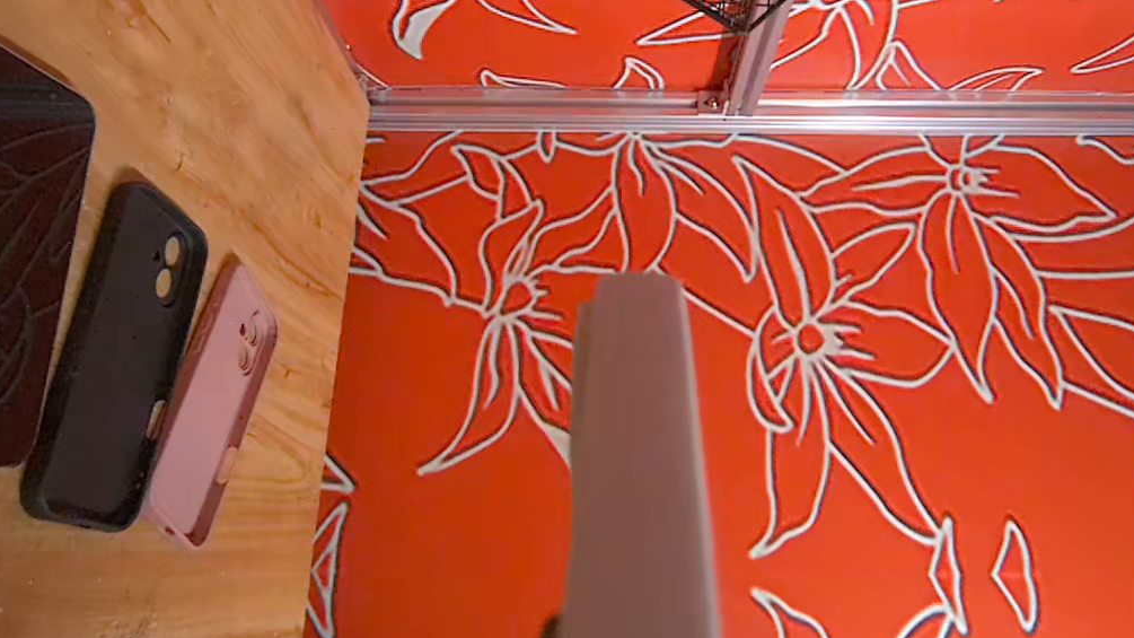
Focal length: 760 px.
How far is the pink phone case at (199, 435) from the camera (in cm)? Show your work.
True span ≈ 15.5 cm
Edge pixels: (165, 533), (256, 279)
Span in pixels = sqrt((256 - 165)^2 + (533 - 279)^2) = 270 px
Distance from the camera = focal length * true span / span in pixels = 760 * 15.5 / 270 = 43.6 cm
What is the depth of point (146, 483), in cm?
38.4
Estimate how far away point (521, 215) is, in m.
0.814
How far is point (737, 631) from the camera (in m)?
0.680
